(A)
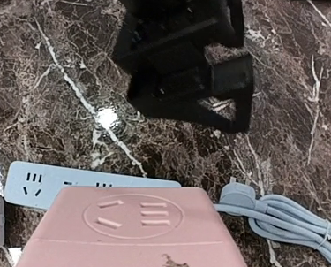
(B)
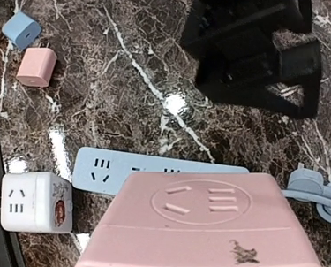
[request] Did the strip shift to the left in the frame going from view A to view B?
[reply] No
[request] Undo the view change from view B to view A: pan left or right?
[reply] Left
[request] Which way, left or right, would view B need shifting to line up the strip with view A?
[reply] Left
